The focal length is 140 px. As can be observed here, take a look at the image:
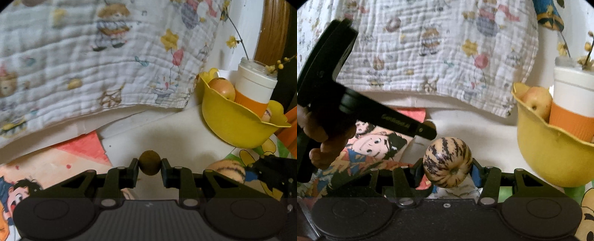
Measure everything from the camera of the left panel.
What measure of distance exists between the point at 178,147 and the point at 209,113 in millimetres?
87

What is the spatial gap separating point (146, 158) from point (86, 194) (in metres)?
0.085

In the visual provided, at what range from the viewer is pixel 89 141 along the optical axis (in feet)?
0.656

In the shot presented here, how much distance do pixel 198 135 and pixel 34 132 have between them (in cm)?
27.1

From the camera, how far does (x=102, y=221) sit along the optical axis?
4.1cm

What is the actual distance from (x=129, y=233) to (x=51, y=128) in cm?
16.0

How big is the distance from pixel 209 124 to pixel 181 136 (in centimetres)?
6.3

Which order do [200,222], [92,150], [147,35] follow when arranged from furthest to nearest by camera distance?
1. [92,150]
2. [147,35]
3. [200,222]

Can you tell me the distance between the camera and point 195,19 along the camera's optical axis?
15.1cm

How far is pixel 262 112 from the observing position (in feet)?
0.645

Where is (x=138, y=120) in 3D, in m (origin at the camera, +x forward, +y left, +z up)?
(0.248, 0.017, 0.000)

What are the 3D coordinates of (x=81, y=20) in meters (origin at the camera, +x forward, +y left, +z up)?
(0.095, 0.063, 0.096)

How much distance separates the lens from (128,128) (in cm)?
24.3

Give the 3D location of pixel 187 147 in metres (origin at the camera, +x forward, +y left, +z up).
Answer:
(0.232, -0.067, -0.046)

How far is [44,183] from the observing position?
140 millimetres

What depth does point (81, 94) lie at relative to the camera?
0.140 meters

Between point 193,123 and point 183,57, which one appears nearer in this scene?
point 183,57

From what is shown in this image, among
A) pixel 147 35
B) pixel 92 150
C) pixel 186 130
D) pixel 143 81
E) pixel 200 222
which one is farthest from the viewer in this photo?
pixel 186 130

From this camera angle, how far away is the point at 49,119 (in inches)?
4.97

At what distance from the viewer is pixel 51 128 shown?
14.4 centimetres

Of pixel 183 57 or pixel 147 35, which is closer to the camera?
pixel 147 35

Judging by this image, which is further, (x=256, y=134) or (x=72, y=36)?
(x=256, y=134)

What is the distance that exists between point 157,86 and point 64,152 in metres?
0.169
